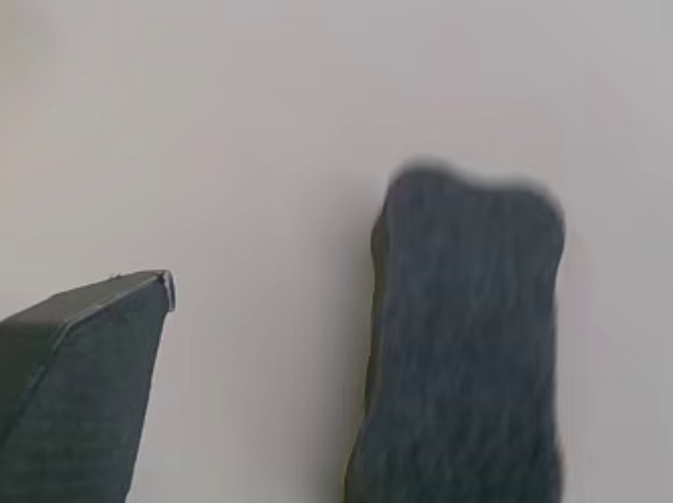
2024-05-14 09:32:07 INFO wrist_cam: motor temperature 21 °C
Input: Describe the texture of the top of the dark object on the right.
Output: It looks fuzzy, like felt, with faint streaks.
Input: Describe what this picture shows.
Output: A dark grey block with a soft-looking top lies on a plain pale surface, with a dark gripper finger at the left edge.
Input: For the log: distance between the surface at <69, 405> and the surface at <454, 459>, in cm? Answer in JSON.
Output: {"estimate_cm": 7.9}
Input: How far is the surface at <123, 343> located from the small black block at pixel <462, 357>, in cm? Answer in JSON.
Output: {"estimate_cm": 7.3}
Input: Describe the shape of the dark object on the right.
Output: Oblong with rounded corners and wavy edges
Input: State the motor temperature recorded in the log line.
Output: 21 °C
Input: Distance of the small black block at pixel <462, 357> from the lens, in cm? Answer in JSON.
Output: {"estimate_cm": 14.4}
